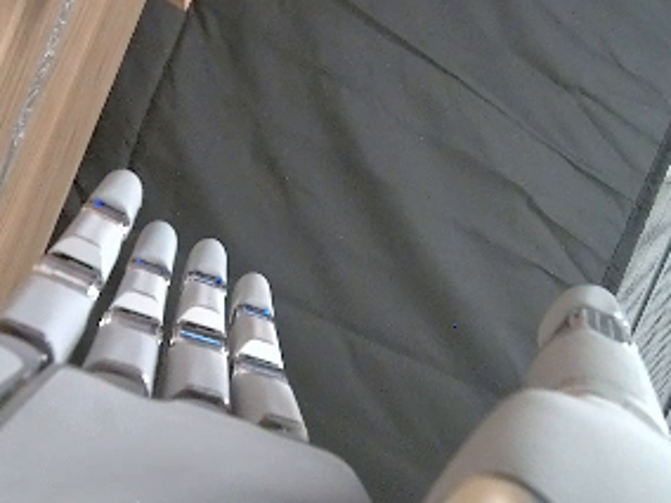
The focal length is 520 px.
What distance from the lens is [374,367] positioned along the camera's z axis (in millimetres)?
811

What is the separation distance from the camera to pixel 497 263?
87.5 centimetres

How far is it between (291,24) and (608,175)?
57.4 cm

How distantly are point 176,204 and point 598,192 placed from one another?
68.8 centimetres

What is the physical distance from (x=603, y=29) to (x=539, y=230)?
31.1cm

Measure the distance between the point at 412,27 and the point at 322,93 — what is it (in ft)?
0.54

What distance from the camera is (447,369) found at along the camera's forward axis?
85.5 centimetres

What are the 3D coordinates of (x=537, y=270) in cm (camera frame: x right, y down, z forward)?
(31.8, 3.1, 90.3)

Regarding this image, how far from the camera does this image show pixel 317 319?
773 mm

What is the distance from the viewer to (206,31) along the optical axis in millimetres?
686

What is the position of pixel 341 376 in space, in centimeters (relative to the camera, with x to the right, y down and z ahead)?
(0.4, 17.6, 79.3)

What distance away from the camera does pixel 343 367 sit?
0.79m

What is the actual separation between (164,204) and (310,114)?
0.772ft

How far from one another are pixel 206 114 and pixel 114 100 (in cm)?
11.9

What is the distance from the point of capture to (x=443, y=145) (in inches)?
32.45

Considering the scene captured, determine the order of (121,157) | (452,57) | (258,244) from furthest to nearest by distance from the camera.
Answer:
(452,57), (258,244), (121,157)

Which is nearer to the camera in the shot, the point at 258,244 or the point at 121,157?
the point at 121,157

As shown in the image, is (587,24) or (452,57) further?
(587,24)

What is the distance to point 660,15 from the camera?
95.6 cm

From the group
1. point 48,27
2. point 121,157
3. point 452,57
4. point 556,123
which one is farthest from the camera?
point 556,123

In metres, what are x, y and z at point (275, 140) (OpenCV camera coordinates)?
(-0.088, -0.142, 0.730)

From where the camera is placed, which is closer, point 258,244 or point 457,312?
point 258,244

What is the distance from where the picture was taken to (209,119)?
69.6cm
